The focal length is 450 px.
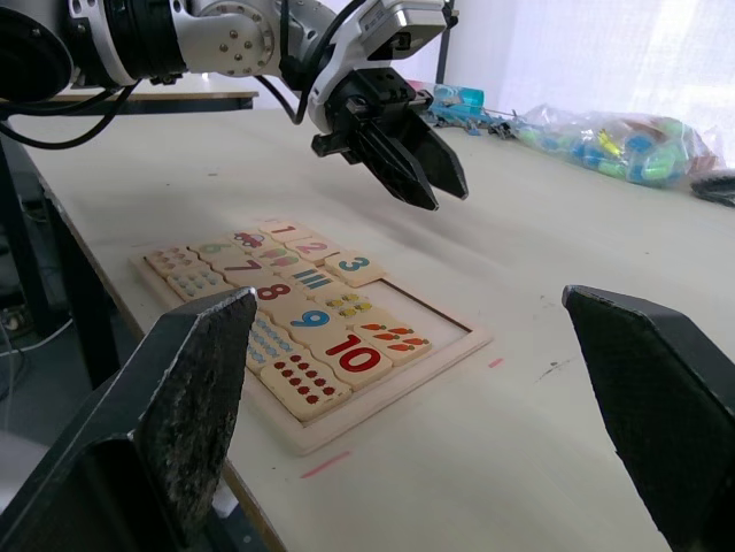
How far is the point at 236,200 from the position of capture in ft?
1.370

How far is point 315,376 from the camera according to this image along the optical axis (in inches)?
8.23

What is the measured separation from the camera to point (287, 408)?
7.60 inches

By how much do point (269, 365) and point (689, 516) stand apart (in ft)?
0.575

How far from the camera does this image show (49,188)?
413mm

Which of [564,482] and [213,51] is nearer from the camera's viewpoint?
[564,482]

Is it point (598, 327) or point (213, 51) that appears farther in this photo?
point (213, 51)

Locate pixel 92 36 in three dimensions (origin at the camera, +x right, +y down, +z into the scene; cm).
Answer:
(-17.8, -15.4, 28.8)

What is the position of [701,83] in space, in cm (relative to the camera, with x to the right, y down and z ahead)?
(56.8, -32.3, 74.9)

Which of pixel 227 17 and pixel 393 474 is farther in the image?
pixel 227 17

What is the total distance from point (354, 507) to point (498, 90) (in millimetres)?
1050

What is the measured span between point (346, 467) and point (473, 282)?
0.176 meters

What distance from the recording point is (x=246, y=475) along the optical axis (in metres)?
0.166

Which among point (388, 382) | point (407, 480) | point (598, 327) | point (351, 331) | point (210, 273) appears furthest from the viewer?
point (210, 273)

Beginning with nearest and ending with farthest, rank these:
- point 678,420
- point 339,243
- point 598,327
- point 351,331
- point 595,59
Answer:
point 678,420, point 598,327, point 351,331, point 339,243, point 595,59

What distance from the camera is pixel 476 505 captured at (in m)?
0.163

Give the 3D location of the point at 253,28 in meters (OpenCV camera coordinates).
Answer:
(-0.079, -0.171, 0.310)

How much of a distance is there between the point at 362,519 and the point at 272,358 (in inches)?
3.47

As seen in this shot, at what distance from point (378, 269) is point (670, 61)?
78.7 cm

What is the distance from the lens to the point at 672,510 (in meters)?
0.068

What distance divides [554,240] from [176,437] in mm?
384

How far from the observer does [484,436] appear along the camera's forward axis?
0.192m

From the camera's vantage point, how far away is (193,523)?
0.068 meters
